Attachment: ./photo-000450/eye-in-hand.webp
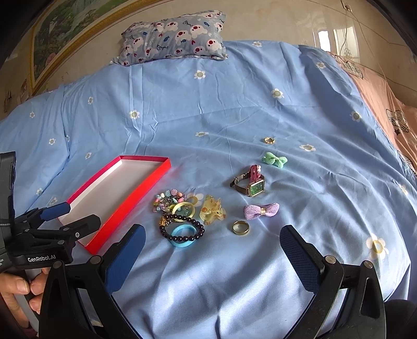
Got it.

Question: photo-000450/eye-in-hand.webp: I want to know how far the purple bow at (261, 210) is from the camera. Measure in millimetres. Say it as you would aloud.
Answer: two hundred seven millimetres

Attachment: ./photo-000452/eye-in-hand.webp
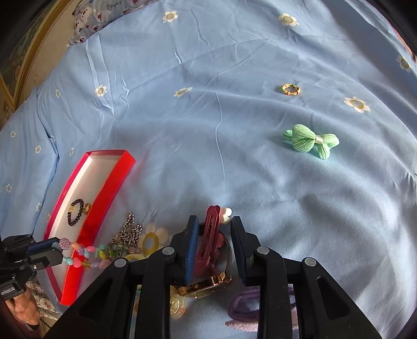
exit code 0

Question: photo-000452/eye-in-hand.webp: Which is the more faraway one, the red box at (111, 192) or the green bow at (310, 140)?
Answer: the red box

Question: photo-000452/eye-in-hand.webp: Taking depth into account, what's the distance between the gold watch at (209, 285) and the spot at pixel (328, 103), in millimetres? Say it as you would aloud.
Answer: two hundred forty-eight millimetres

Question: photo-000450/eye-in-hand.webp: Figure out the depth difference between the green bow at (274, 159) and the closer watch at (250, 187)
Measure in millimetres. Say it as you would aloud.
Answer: forty-one millimetres

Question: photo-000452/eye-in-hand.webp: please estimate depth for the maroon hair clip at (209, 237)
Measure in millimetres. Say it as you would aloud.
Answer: one hundred eleven millimetres

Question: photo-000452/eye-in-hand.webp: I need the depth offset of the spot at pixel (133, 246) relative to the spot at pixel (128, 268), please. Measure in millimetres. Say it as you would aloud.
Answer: ninety-one millimetres

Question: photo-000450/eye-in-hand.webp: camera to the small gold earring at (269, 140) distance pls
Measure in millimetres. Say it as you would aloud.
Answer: four hundred twenty-seven millimetres

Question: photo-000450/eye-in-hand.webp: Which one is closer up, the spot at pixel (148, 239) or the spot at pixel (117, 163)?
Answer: the spot at pixel (148, 239)

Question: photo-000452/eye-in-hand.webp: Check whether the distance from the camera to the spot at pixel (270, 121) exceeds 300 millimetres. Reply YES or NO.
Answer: NO

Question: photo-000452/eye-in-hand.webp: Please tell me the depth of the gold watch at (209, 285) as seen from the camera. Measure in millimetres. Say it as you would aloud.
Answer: eighty-seven millimetres

